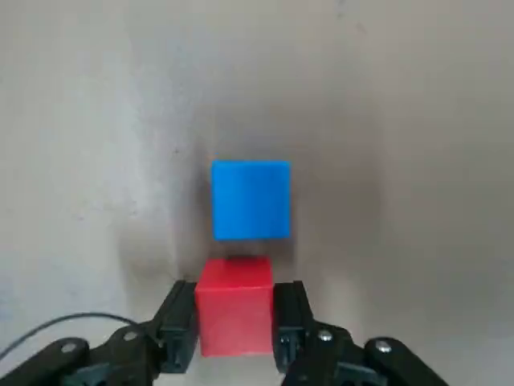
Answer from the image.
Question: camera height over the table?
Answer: 0.170 m

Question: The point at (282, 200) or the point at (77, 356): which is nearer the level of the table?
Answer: the point at (282, 200)

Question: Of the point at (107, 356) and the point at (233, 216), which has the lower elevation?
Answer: the point at (233, 216)

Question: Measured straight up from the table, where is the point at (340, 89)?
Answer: 0.000 m

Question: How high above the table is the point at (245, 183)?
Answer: 0.032 m

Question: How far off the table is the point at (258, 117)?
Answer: 0.000 m

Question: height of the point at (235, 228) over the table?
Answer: 0.032 m

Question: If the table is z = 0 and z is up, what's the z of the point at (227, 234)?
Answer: 0.031 m

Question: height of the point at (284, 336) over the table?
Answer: 0.072 m

